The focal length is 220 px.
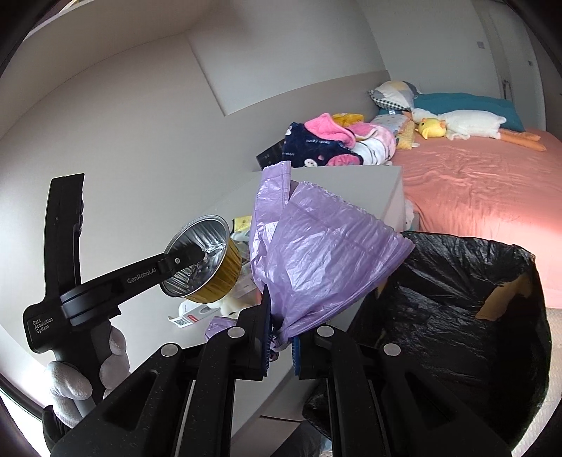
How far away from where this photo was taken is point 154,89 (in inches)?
16.39

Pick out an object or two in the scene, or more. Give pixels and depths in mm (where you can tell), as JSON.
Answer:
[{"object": "black bag", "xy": [457, 309], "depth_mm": 360}, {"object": "gold-sided cup", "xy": [207, 262], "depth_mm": 191}, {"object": "pink sheet", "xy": [474, 183]}, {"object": "crumpled purple plastic bag", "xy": [316, 257], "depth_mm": 84}]

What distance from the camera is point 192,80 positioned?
490 millimetres

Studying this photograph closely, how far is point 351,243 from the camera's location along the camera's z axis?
78mm

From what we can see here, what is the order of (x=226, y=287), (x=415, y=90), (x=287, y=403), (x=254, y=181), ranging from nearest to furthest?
(x=226, y=287)
(x=287, y=403)
(x=254, y=181)
(x=415, y=90)

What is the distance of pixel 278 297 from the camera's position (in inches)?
3.72

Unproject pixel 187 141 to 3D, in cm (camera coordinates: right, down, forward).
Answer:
(-27.0, -27.3, 53.6)

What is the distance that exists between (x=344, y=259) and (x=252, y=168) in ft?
2.303

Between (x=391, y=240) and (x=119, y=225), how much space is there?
583 millimetres

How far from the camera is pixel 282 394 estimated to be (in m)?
0.181

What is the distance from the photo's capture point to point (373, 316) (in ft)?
1.140

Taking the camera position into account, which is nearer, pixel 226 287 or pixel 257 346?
pixel 257 346

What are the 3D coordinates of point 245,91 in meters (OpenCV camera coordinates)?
(-0.128, -0.518, 0.636)

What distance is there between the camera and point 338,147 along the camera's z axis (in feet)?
2.038

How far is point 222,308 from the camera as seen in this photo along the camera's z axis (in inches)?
9.74

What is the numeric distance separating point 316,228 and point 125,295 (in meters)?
0.112

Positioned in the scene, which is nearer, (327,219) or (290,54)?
(327,219)

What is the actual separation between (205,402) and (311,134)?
0.745 m
